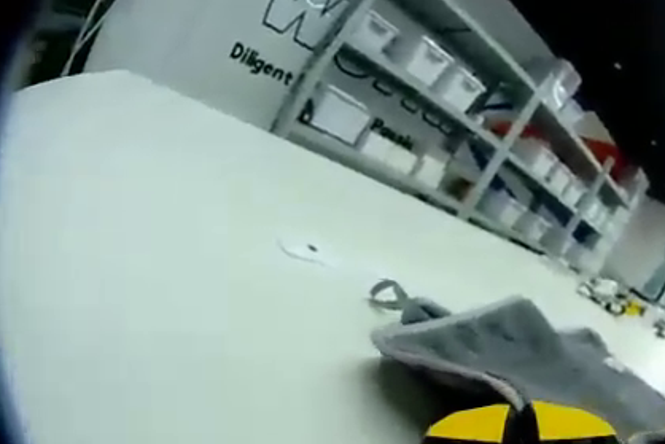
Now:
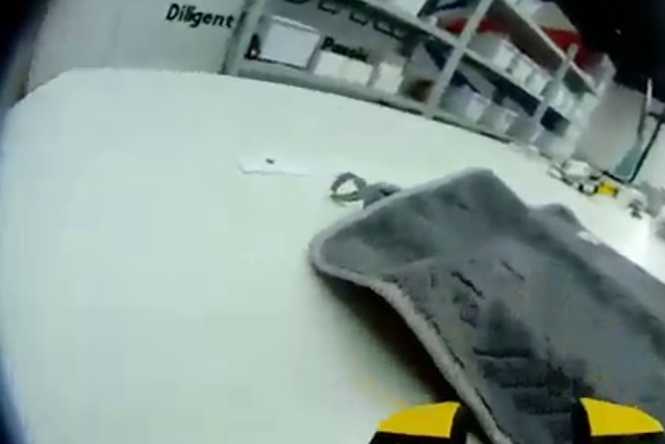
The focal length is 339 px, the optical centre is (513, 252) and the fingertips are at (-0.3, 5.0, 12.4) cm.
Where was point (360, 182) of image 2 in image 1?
[400, 292]
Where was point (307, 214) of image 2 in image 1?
[345, 315]
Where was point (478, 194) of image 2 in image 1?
[520, 326]
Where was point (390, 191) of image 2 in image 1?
[435, 312]
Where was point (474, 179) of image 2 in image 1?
[516, 309]
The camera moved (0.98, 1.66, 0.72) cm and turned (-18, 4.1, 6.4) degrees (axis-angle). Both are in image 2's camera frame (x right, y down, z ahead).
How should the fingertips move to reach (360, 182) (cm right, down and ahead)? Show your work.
Match in image 1: (400, 292)
Lens distortion: too large to triangulate
Depth ≈ 23.9 cm
Right of the camera ≈ -11.9 cm
Down from the camera ≈ -5.5 cm
Offset = (right, down, depth) - fingertips = (-11.9, -5.5, 23.9) - (-0.3, 5.0, 12.4) = (-11.6, -10.5, 11.5) cm
Would closing now pinch that exact spot? no
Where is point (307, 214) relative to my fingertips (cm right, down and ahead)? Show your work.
Match in image 1: (345, 315)
Lens distortion: too large to triangulate
Depth ≈ 20.0 cm
Right of the camera ≈ -14.1 cm
Down from the camera ≈ -2.7 cm
Offset = (right, down, depth) - fingertips = (-14.1, -2.7, 20.0) - (-0.3, 5.0, 12.4) = (-13.8, -7.7, 7.6) cm
Would closing now pinch that exact spot? no
